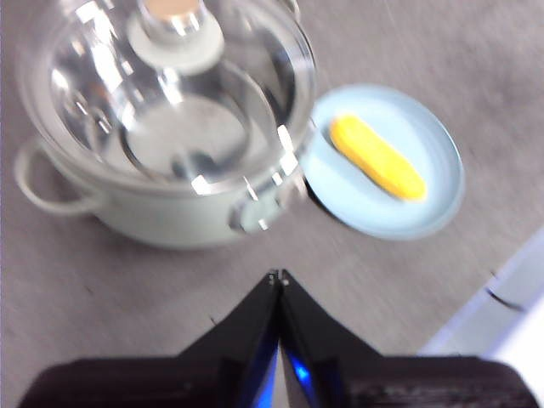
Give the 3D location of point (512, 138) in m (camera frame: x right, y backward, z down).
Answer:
(0.319, -0.527, -0.090)

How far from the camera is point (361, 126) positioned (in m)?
0.473

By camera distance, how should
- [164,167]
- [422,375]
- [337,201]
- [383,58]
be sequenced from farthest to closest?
[383,58], [337,201], [164,167], [422,375]

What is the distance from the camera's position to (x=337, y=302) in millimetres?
409

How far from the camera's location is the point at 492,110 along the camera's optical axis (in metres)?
0.543

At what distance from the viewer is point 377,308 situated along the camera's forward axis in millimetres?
411

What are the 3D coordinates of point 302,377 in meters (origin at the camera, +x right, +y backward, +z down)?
(0.005, -0.084, 0.038)

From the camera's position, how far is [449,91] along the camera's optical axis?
54.7 cm

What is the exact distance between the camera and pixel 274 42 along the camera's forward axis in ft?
1.241

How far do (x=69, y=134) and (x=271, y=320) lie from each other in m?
0.270

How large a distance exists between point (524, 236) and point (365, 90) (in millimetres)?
265

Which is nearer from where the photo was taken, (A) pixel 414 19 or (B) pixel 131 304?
(B) pixel 131 304

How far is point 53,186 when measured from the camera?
42.3 cm

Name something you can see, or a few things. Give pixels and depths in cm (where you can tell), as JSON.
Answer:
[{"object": "lid", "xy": [174, 93]}, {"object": "plate", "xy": [425, 212], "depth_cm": 45.6}, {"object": "corn", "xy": [377, 156], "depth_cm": 45.4}, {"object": "steamer", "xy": [161, 204], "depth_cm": 29.7}, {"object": "bench", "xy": [102, 297], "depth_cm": 38.1}]

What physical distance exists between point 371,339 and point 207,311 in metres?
0.169

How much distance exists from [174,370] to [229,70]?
1.307 ft

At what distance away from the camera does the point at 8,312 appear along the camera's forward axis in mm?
366

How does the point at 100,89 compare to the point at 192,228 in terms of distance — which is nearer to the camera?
the point at 192,228
